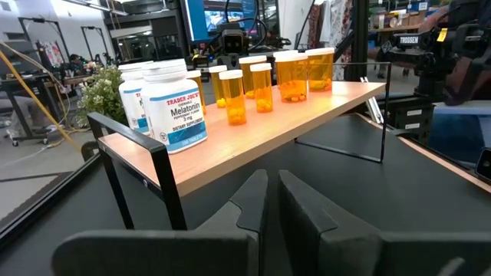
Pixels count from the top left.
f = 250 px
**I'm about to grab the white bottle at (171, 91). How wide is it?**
2.0 in.

